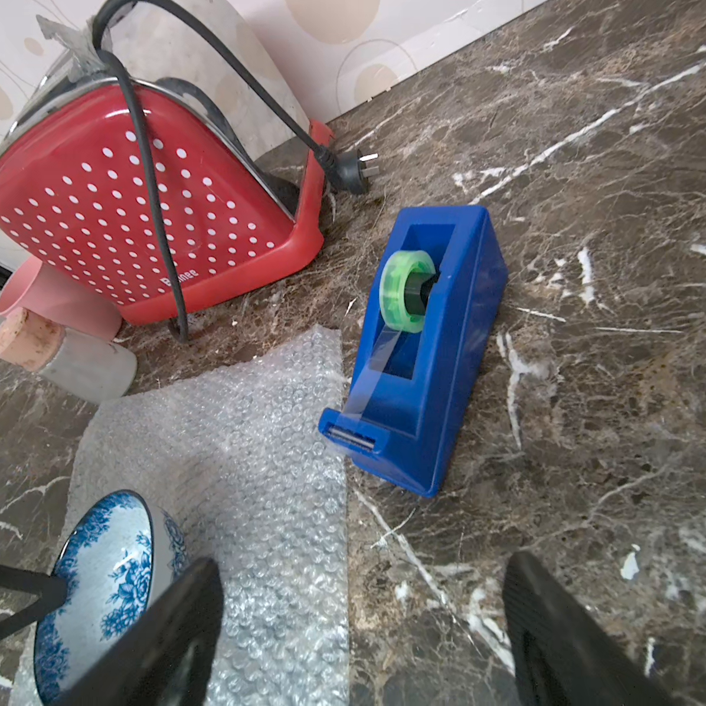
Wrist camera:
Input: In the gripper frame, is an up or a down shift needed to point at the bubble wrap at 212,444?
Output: Down
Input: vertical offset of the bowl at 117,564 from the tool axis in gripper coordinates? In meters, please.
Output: 0.170m down
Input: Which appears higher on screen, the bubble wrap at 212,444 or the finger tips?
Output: The bubble wrap at 212,444
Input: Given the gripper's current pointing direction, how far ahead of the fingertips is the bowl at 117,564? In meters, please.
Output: Around 0.127m
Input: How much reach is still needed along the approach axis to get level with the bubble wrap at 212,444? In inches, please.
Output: Around 8.2in
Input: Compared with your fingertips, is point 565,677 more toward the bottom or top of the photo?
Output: Bottom
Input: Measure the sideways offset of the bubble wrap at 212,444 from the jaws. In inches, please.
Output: 5.2in left
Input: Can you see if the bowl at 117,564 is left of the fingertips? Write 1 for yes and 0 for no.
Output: 1
